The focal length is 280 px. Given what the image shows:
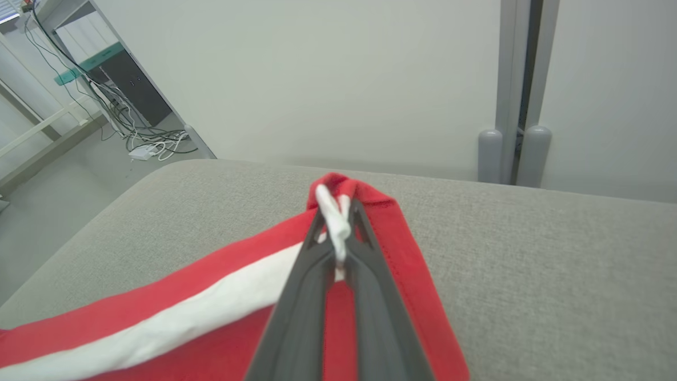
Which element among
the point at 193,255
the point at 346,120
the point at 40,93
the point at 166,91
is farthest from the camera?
the point at 40,93

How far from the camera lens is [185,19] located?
0.633 meters

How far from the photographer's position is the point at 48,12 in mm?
1125

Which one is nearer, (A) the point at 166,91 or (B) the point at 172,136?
(A) the point at 166,91

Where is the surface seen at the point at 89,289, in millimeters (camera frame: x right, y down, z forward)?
(-288, 115, 314)

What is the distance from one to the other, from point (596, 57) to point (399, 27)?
0.888 feet

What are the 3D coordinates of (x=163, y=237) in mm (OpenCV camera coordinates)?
(-214, 57, 341)

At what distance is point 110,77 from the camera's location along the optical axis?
166.2cm

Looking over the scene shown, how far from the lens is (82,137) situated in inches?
89.79

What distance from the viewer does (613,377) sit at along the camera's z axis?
13.1cm

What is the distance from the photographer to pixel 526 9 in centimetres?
34.4

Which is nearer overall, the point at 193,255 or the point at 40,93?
the point at 193,255

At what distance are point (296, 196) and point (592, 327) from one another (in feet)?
0.898

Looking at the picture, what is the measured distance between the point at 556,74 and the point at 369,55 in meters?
0.285

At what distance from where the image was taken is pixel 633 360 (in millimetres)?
133

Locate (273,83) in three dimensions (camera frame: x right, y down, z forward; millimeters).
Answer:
(-152, -249, 649)

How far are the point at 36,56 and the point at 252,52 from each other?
2.676 metres

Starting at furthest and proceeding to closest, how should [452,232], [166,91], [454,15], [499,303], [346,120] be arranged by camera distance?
[166,91] → [346,120] → [454,15] → [452,232] → [499,303]

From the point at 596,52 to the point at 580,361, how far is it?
1.298 feet

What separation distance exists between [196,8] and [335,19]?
344mm

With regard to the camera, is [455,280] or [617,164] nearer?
[455,280]

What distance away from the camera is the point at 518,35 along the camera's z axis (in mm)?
366

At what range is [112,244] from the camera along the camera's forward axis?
0.371 meters
